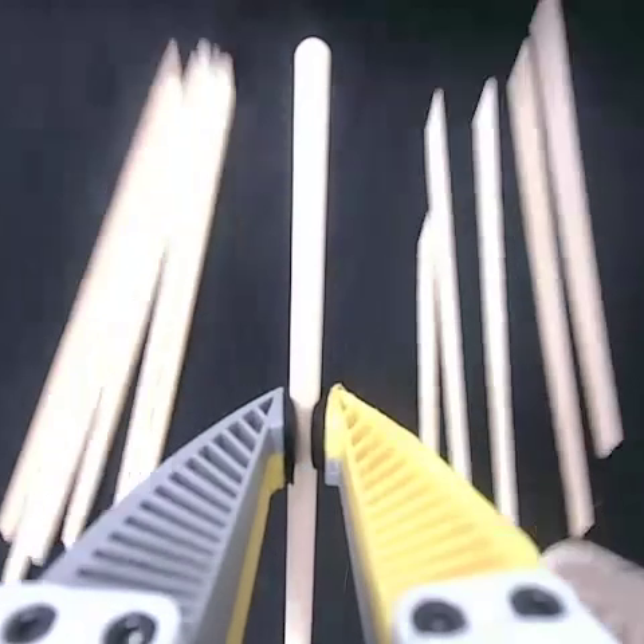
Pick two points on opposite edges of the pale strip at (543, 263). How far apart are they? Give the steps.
Real size ≈ 20.2 cm
Edges: (516, 62), (581, 534)
Apparent size = √((581 − 516)² + (534 − 62)²) = 476 px
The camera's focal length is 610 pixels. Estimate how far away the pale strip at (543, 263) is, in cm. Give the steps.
Depth = focal length × real size / apparent size = 610 × 20.2 / 476 = 25.9 cm
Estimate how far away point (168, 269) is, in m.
0.246
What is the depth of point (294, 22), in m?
0.268
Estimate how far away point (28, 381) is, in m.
0.235
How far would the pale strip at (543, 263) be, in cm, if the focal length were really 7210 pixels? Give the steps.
Depth = focal length × real size / apparent size = 7210 × 20.2 / 476 = 306.0 cm
